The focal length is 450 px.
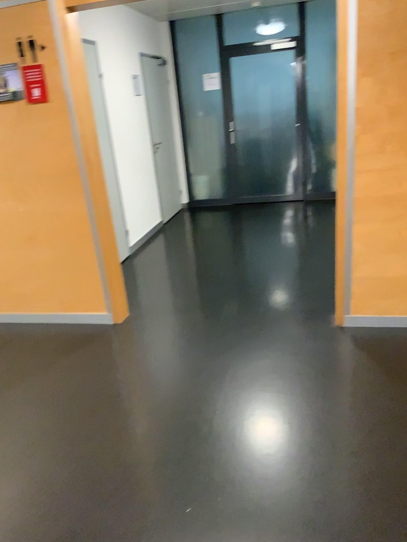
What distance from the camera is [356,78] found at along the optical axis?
93.5 inches

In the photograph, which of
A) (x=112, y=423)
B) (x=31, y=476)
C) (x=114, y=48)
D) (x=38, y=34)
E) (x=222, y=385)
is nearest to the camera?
(x=31, y=476)

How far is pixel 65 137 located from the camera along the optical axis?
2.86 metres

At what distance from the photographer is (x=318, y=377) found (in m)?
2.37

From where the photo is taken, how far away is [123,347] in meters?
2.89

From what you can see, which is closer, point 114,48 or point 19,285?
point 19,285

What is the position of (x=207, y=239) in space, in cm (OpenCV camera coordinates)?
(6, -28, 495)

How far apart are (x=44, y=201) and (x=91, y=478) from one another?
1.88 meters

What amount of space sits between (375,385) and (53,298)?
2.27 metres

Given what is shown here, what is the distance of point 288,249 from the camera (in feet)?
14.1

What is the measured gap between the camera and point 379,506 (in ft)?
5.26

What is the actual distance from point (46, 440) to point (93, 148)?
1728mm

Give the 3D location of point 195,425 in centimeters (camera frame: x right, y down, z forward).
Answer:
(-4, 75, 210)

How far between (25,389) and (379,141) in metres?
2.38

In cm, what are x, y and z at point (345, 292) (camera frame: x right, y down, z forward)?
(88, 17, 279)

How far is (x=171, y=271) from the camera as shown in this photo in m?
4.10

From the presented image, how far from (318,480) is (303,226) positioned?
11.7 ft

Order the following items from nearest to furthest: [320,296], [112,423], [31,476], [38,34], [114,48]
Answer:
[31,476], [112,423], [38,34], [320,296], [114,48]

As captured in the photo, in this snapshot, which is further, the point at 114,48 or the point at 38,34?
the point at 114,48

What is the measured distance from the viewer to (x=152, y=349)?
282cm

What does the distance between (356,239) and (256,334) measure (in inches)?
33.1

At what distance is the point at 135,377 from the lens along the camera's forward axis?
2537 millimetres

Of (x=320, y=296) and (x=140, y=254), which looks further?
(x=140, y=254)
